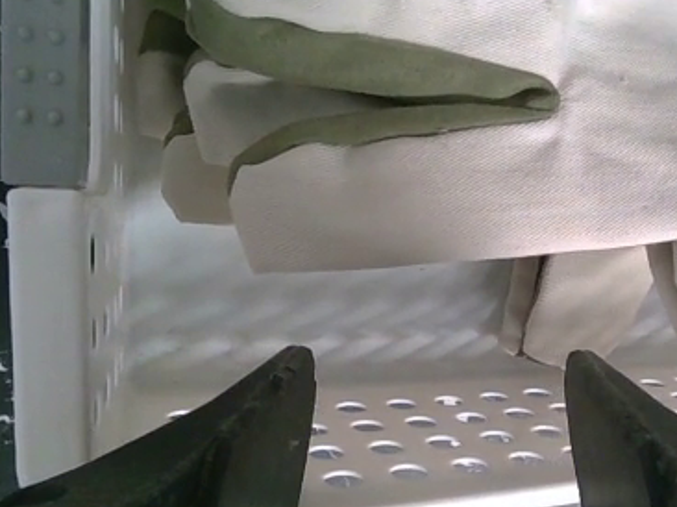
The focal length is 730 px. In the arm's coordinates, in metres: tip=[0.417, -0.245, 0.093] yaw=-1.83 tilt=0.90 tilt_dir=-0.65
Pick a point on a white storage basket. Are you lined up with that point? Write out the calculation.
White storage basket: at (143, 313)
Going straight down, the gripper lands at: (335, 324)
Gap right in the picture ≈ -0.053 m
Gap up in the picture ≈ 0.006 m
Picture right, in the arm's axes = (cos(yaw), sin(yaw)) = (cos(-1.83), sin(-1.83)) = (-0.256, -0.967)
Picture up, in the arm's axes = (-sin(yaw), cos(yaw)) = (0.967, -0.256)
Move = gap right · picture right + gap up · picture up = -0.053 · (-0.256, -0.967) + 0.006 · (0.967, -0.256) = (0.019, 0.050) m
Goal = tip + move = (0.417, -0.245) + (0.019, 0.050) = (0.436, -0.195) m
Length of the move = √(0.019² + 0.050²) = 0.053 m
Lined up (within 0.02 m)? 0.053 ≥ 0.02, so no
